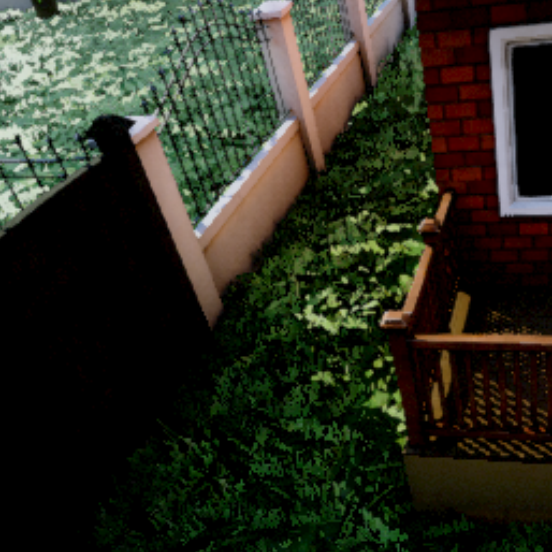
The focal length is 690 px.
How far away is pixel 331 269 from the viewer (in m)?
7.84

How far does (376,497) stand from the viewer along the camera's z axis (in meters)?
5.03

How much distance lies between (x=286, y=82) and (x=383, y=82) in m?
3.73

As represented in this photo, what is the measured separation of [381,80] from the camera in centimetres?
1305

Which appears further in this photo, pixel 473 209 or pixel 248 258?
pixel 248 258

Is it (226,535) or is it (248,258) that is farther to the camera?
(248,258)

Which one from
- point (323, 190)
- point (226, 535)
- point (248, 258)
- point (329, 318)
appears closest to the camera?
point (226, 535)

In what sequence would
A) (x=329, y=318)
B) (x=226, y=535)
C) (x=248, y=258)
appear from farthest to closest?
(x=248, y=258), (x=329, y=318), (x=226, y=535)

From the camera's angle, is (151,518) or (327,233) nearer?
(151,518)

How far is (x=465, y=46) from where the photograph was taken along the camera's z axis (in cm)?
489

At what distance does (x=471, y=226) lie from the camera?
5.61m

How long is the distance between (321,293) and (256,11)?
12.5 ft

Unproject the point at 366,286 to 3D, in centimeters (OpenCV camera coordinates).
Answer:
(106, 14, 769)

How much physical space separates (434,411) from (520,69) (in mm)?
2480

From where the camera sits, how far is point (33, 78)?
1906cm

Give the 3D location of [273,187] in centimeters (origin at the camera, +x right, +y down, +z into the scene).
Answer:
(6, -106, 913)

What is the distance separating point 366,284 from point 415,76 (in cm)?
637

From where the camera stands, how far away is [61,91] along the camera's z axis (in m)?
17.2

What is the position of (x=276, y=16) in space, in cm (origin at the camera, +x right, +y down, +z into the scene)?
(11, -313, 916)

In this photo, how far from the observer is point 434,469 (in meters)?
4.49

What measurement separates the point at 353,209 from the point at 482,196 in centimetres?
399

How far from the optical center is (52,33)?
23109mm

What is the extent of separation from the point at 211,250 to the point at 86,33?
16.6 meters
